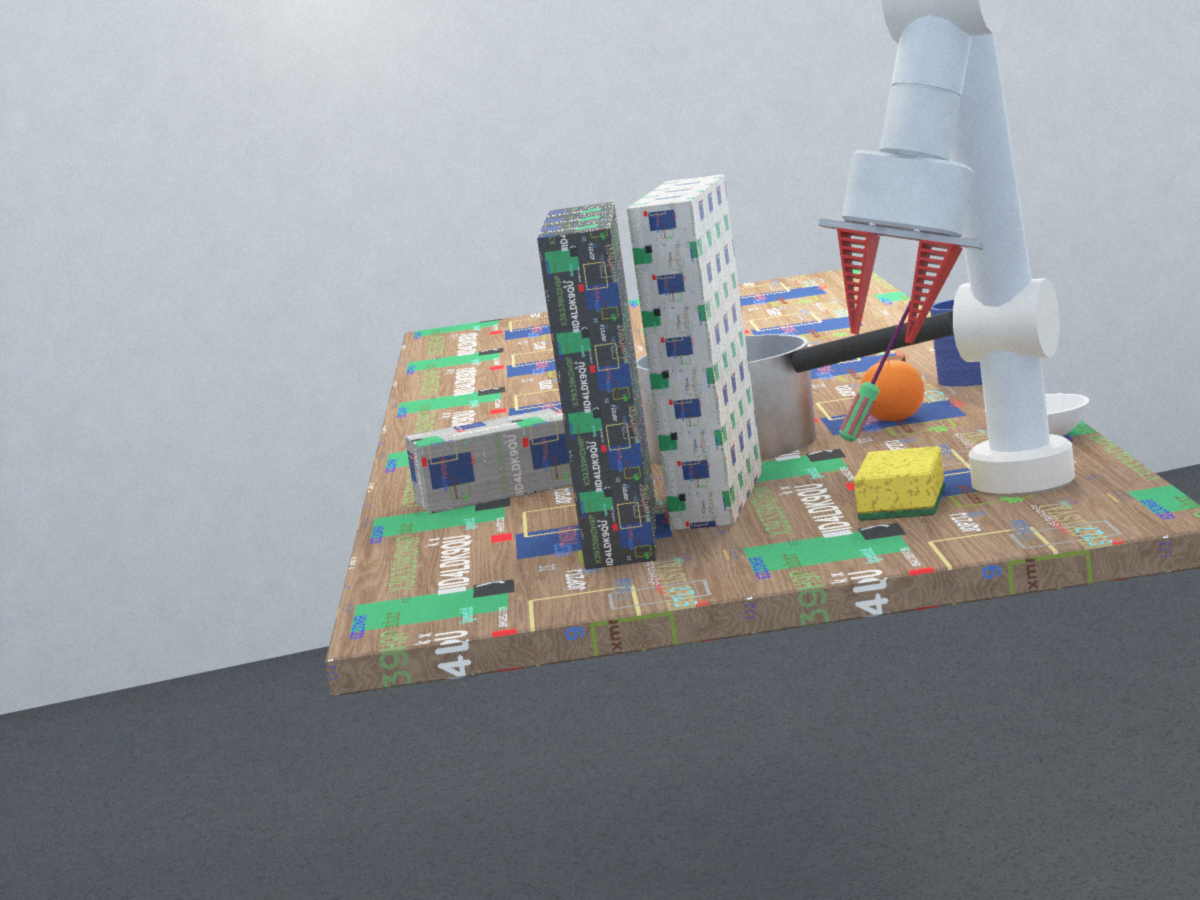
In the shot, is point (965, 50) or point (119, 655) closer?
point (965, 50)

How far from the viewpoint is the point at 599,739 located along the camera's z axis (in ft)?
14.14

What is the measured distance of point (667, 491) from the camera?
1.96m

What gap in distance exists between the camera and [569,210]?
2.01 meters

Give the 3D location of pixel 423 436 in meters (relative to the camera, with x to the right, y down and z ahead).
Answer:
(-0.168, -0.013, 2.200)

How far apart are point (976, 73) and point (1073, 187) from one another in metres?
3.82

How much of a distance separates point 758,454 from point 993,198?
0.38m

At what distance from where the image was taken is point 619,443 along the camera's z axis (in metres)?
1.86

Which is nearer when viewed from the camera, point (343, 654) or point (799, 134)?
point (343, 654)

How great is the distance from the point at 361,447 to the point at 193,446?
0.37m

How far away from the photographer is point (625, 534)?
1.87 meters

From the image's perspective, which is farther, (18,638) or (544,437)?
(18,638)

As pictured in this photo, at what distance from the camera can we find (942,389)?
2.41 metres

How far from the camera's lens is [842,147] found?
536.9cm

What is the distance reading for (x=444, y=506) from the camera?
2.17m

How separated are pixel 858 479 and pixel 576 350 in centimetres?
26.0

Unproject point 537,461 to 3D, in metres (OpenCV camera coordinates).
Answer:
(-0.059, 0.011, 2.188)
